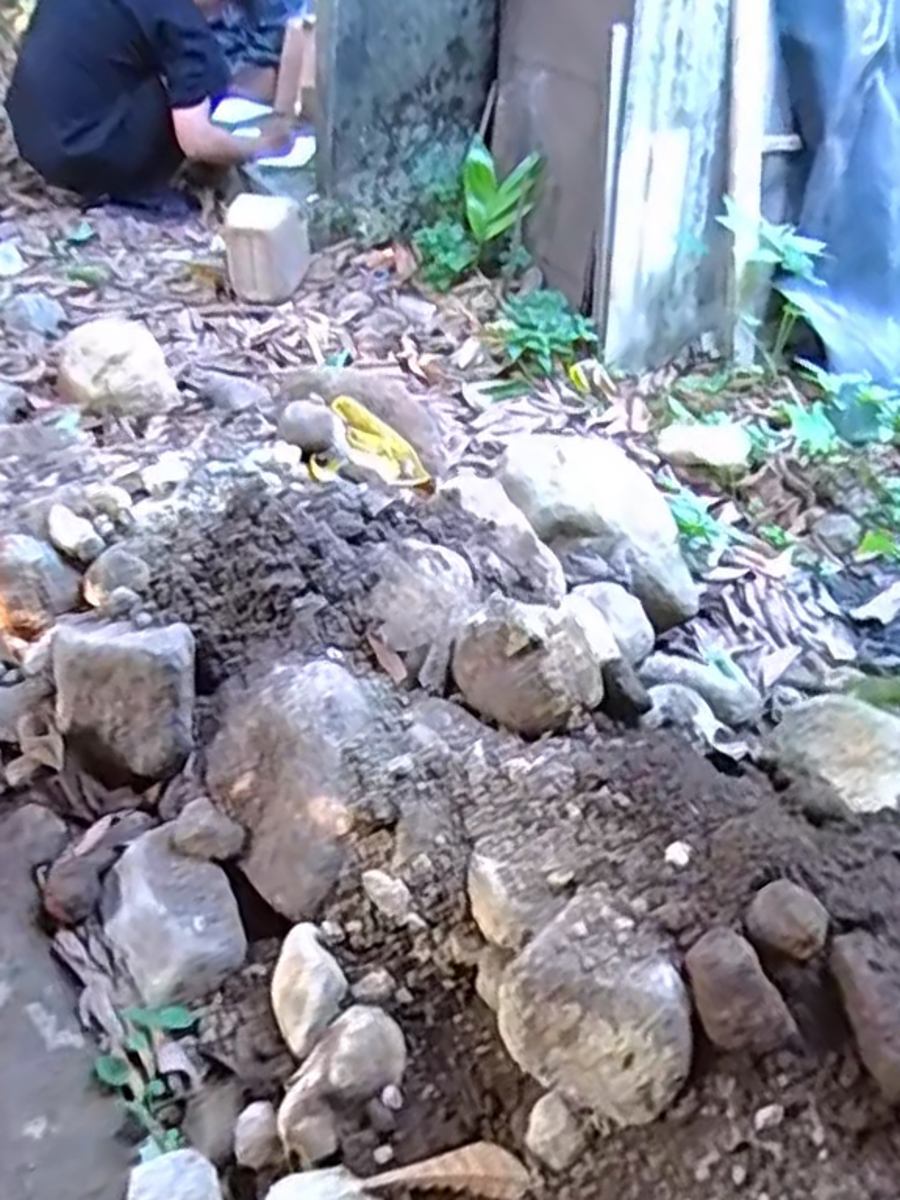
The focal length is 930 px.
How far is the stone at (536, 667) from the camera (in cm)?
88.8
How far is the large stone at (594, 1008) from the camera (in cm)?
63.5
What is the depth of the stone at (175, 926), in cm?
84.7
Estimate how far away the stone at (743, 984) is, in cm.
60.0
